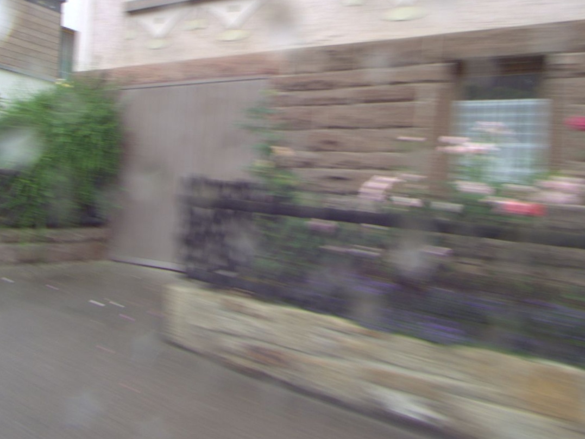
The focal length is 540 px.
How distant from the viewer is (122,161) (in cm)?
703

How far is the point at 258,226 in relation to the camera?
3859 mm

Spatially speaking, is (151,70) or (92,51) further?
(92,51)

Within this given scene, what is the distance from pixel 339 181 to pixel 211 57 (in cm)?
228

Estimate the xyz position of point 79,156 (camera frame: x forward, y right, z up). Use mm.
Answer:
(6490, -2643, 756)

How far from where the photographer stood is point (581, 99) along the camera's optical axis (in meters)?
4.60

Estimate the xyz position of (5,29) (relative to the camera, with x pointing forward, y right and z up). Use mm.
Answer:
(11819, -6577, 4194)

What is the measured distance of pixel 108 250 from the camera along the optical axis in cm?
719

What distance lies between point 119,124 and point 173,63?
1.16 m

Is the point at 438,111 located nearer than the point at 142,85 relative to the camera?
Yes

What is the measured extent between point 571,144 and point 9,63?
1185 centimetres

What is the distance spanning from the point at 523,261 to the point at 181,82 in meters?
4.83

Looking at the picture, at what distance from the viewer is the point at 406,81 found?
5.27 metres

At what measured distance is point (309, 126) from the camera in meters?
5.76

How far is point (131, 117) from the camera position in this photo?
7033 millimetres

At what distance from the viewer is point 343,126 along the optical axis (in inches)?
220

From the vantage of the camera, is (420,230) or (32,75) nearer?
(420,230)

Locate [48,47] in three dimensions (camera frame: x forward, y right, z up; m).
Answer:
(12.78, -6.01, 4.08)

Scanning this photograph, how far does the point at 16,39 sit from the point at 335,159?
10.0 m

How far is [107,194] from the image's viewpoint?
23.5 feet

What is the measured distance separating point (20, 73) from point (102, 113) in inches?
242

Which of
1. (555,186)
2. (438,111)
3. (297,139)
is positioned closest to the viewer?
(555,186)

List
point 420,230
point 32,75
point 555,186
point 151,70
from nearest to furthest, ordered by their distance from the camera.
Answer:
point 420,230 < point 555,186 < point 151,70 < point 32,75
